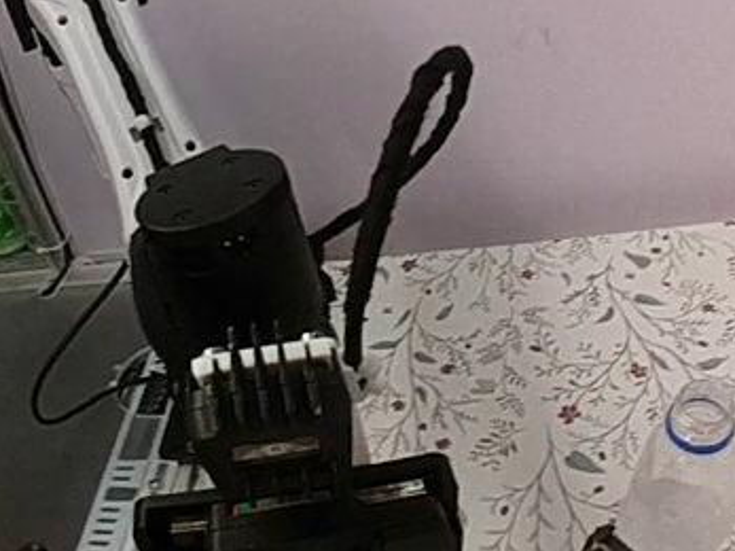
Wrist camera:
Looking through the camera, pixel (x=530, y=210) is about 785 mm away.
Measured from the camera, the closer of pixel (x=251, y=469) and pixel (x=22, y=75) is pixel (x=251, y=469).
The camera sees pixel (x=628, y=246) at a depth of 714 mm.
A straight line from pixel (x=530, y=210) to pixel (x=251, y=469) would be 659 mm long.
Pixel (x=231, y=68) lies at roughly 690 mm from the camera.
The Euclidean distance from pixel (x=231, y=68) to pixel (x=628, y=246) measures 442 mm.
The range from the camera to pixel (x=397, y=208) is 788 mm.
